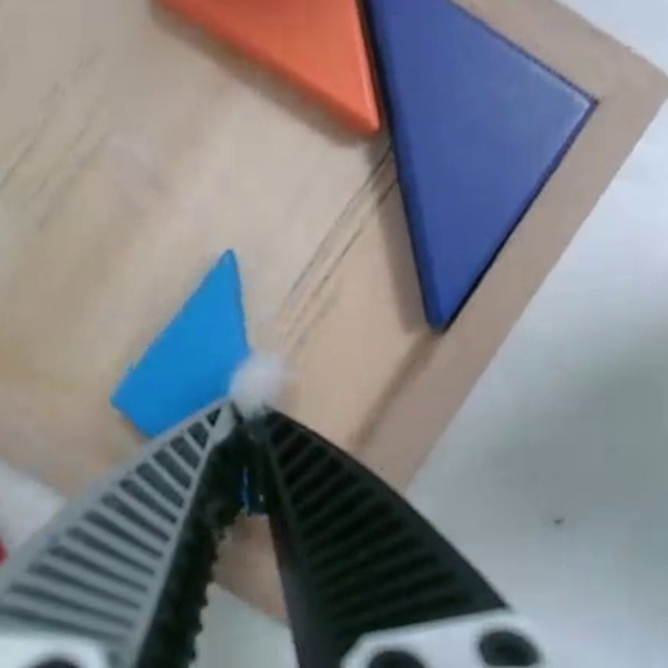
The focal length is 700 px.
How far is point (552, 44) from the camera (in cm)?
11.8
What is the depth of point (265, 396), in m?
0.127
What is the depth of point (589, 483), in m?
0.131
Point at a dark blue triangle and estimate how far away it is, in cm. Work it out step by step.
Position in the image: (467, 129)
Edges: (390, 135), (587, 94)
Size in the image = √((587 − 390)² + (135 − 94)²) = 201 px
Physical size ≈ 3.4 cm
Distance = focal length × physical size ÷ size in the image = 700 × 3.4 ÷ 201 = 11.8 cm
